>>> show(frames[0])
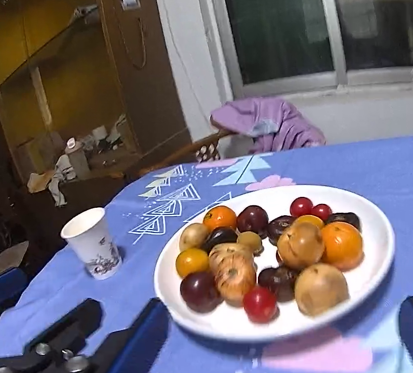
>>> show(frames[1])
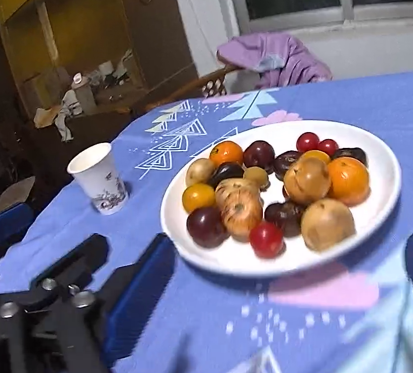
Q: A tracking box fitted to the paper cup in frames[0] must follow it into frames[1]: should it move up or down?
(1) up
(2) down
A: 1
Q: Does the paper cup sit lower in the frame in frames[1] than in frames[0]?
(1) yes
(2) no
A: 2
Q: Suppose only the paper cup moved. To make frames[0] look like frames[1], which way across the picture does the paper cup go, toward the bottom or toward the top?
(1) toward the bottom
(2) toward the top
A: 2
